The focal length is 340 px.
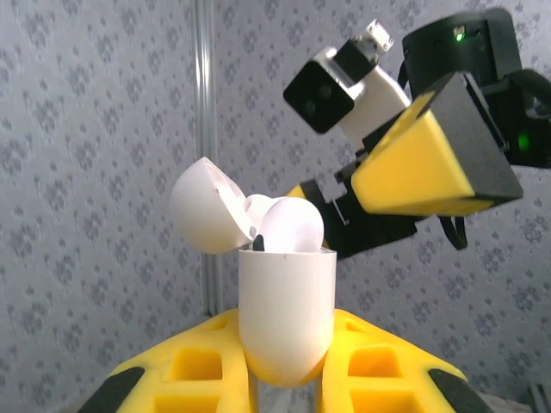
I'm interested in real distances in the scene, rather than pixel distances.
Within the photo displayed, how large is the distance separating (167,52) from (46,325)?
0.598m

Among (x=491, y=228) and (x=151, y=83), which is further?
(x=151, y=83)

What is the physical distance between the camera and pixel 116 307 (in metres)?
0.688

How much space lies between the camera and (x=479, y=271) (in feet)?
2.128

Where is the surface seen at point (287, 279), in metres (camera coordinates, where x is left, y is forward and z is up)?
(-0.003, 0.065, -0.014)

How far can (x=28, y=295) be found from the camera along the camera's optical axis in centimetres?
54.9

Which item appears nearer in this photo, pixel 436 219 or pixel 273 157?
pixel 436 219

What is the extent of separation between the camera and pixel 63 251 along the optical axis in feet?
1.938

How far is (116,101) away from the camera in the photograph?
0.656 meters

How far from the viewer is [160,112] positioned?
0.749m

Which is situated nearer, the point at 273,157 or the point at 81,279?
the point at 81,279

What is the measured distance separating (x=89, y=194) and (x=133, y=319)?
0.948 ft

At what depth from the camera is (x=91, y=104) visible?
61.4 cm

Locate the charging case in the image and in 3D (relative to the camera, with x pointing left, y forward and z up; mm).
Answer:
(285, 319), at (-2, 65, -22)

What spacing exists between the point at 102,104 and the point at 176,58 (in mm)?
229

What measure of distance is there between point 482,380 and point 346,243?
0.665 meters

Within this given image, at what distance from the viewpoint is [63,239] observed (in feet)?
1.934

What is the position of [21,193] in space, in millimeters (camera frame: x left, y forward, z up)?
(400, 530, 21)
